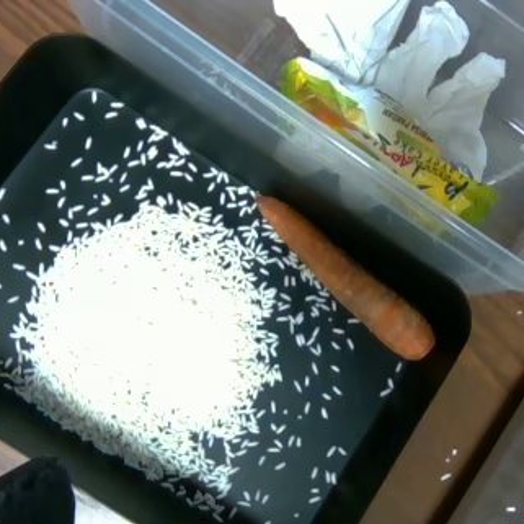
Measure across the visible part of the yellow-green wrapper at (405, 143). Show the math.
Actual span ≈ 12.7 cm
Edges: (289, 62), (494, 205)
Span in the image = √((494 − 289)² + (205 − 62)²) = 250 px
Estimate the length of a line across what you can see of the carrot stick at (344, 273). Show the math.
Actual span ≈ 12.8 cm
Edges: (263, 196), (426, 351)
Span in the image = √((426 − 263)² + (351 − 196)²) = 225 px
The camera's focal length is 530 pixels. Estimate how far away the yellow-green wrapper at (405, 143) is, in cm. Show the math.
Depth = focal length × actual span / span in the image = 530 × 12.7 / 250 = 26.9 cm
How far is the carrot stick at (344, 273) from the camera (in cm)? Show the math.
Depth = focal length × actual span / span in the image = 530 × 12.8 / 225 = 30.2 cm
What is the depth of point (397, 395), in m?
0.310
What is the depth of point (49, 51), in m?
0.273
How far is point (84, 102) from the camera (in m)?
0.305
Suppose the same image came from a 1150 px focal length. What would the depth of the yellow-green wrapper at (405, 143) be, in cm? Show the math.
Depth = focal length × actual span / span in the image = 1150 × 12.7 / 250 = 58.4 cm
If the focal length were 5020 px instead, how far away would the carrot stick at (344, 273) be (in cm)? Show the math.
Depth = focal length × actual span / span in the image = 5020 × 12.8 / 225 = 285.6 cm
